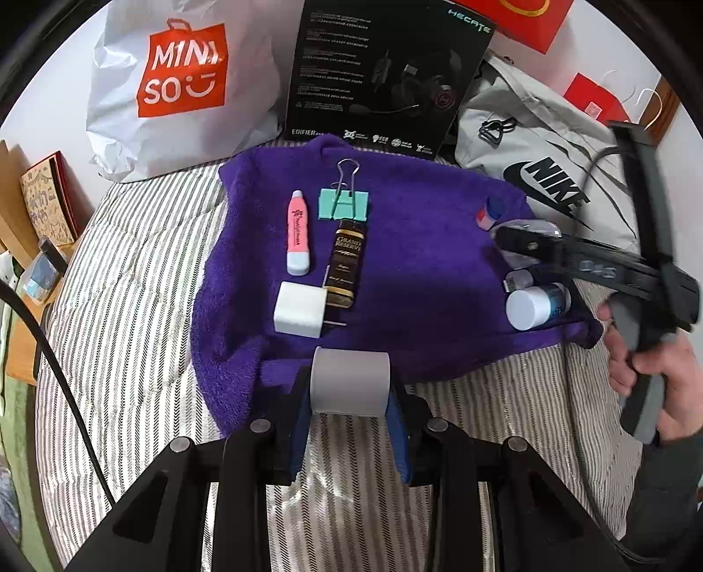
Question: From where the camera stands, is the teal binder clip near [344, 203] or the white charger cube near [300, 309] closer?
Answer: the white charger cube

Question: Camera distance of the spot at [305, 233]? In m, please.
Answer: roughly 0.200 m

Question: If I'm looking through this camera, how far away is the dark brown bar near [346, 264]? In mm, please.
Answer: roughly 195 mm

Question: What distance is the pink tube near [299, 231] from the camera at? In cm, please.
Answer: roughly 19.9 cm

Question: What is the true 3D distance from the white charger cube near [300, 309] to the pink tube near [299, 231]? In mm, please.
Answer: roughly 75 mm

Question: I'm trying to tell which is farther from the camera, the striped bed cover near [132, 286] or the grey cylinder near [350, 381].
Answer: the striped bed cover

